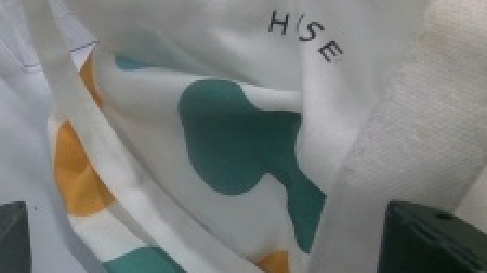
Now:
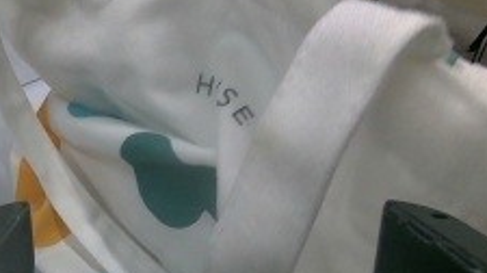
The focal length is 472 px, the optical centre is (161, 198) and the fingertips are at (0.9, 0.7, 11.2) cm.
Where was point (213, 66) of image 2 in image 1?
[289, 1]
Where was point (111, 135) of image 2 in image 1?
[168, 85]
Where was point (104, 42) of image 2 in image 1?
out of view
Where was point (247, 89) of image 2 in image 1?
[334, 23]
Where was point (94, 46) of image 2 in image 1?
out of view
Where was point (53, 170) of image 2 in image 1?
[95, 132]
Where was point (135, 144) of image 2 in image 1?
[198, 92]
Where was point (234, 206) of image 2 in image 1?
[383, 119]
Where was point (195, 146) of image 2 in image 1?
[271, 89]
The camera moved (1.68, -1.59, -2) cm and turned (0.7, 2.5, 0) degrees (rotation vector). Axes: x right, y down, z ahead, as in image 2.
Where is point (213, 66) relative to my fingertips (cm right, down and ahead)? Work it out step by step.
Same point in image 1: (289, 1)
Lens distortion: small
Corrected for the turn = (289, 1) rotated by (-0.7, -2.5, 0) degrees = (267, 10)
Shift in y = 10 - 66 = -56 px
Pixels from centre = 10 - 198 = -188 px
Depth = (focal length * move down - pixels from centre * move ahead) / shift = (472 * (-1.59) - (-188) * (-2)) / (-56) = (-750.48 - 376) / (-56) = -1126.48 / (-56) = 20.1 cm
Right of the camera = (x - centre x) * depth / focal length = (213 - 161) * 20.1 / 472 = 2.2 cm
Down from the camera = (y - centre y) * depth / focal length = (66 - 198) * 20.1 / 472 = -5.6 cm
Offset = (right, down, depth) - fingertips = (2.2, -5.6, 20.1) - (0.9, 0.7, 11.2) = (1.3, -6.3, 8.9) cm
Between the fingers? no
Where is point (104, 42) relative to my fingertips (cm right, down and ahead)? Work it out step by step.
Same point in image 1: out of view, so can't triangulate
Estimated depth: about 22.4 cm
Right of the camera = (x - centre x) * depth / focal length = (104 - 161) * 22.4 / 472 = -2.7 cm
Down from the camera = (y - centre y) * depth / focal length = (42 - 198) * 22.4 / 472 = -7.4 cm
Offset = (right, down, depth) - fingertips = (-2.7, -7.4, 22.4) - (0.9, 0.7, 11.2) = (-3.6, -8.1, 11.2) cm
Between the fingers? no
